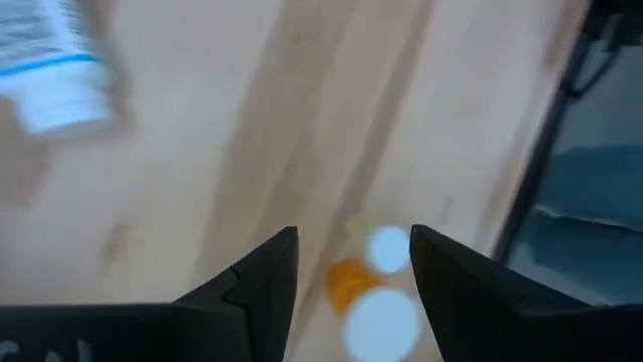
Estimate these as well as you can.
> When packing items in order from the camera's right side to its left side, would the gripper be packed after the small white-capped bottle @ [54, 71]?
no
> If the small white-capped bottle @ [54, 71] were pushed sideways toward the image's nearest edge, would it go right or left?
left
